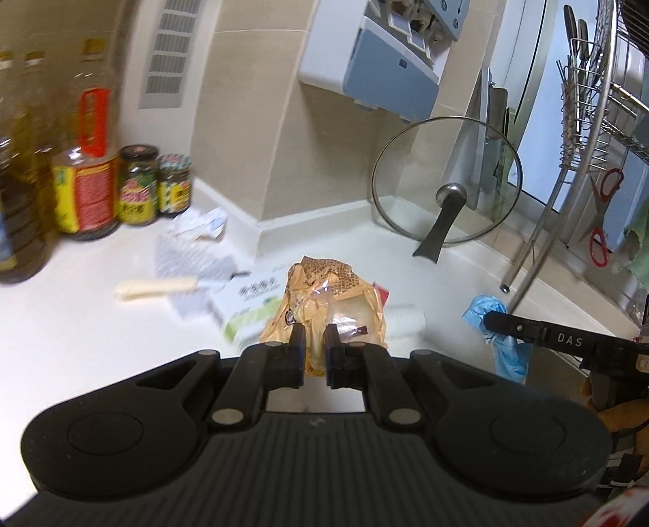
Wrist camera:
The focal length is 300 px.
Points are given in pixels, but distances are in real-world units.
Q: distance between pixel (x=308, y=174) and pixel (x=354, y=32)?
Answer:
23.0 cm
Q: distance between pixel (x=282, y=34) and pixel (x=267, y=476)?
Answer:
42.6 cm
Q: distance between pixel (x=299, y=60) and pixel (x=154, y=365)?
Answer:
37.1 cm
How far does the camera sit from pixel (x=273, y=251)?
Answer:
45.6 cm
